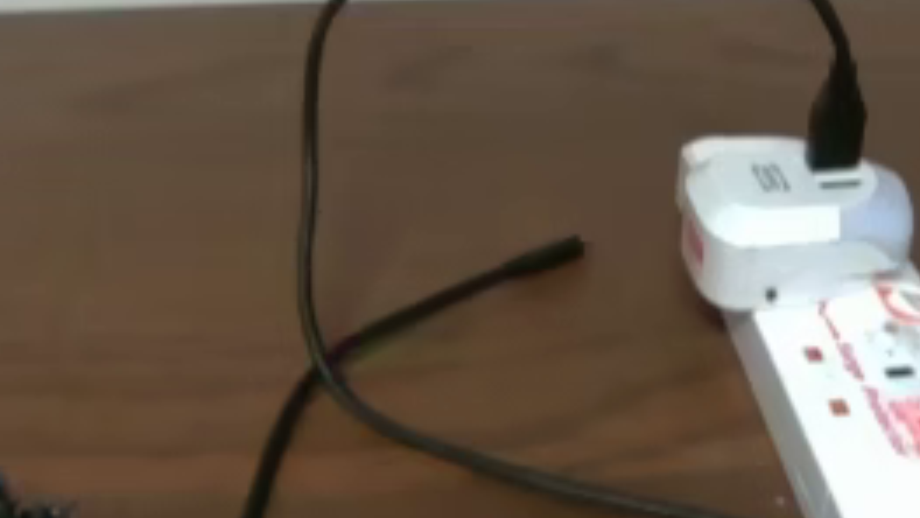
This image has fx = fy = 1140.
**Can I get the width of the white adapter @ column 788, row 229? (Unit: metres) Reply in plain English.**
About 0.071 m, judging by the image.

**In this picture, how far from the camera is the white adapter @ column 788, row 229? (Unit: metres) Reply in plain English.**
About 0.345 m from the camera.

